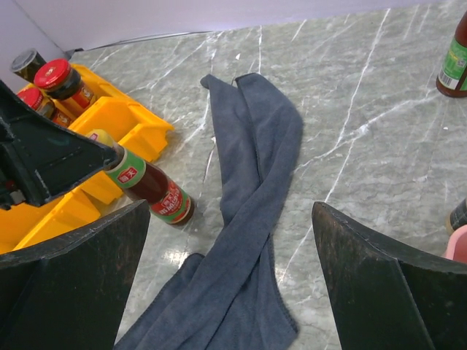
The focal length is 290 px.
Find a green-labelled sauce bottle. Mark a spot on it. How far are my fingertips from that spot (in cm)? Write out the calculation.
Where the fingertips would meet: at (228, 209), depth ~ 14.9 cm
Green-labelled sauce bottle: at (141, 180), depth ~ 32.6 cm
Ahead = object depth - fingertip depth = 32.6 - 14.9 = 17.7 cm
Right of the fingertips ~ -10.5 cm
Down from the fingertips ~ -1.1 cm
Total distance = sqrt(ahead**2 + right**2 + down**2) = sqrt(17.7**2 + (-10.5)**2 + (-1.1)**2) = 20.6 cm
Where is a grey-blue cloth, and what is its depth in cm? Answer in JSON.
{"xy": [221, 302], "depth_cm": 33.7}
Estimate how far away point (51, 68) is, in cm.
48.4
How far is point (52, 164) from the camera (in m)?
0.223
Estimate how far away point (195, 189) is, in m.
0.448
